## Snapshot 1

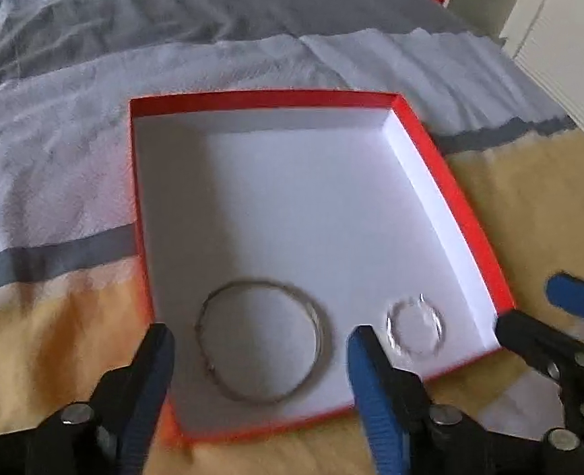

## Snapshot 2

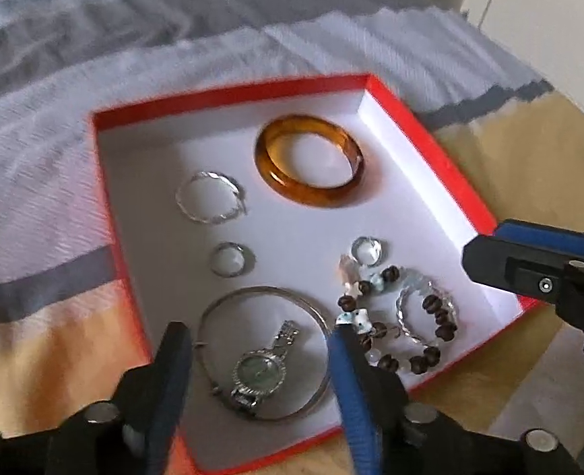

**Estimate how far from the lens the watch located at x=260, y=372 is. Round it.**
18 centimetres

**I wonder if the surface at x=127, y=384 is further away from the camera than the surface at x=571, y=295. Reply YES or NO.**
NO

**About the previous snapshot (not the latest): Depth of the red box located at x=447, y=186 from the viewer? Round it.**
28 centimetres

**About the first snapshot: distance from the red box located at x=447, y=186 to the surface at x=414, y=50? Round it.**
25 centimetres

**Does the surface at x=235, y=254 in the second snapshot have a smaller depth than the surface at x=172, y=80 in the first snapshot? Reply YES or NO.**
YES

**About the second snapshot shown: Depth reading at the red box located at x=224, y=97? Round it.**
26 centimetres

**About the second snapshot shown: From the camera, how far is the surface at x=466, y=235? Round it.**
26 centimetres

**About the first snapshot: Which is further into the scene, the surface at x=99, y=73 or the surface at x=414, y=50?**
The surface at x=414, y=50

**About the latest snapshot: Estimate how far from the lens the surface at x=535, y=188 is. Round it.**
31 centimetres

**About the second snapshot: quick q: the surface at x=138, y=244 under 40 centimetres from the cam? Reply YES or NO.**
YES

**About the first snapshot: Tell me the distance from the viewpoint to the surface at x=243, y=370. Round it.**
21 centimetres

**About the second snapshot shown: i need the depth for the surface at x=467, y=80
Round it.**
39 centimetres

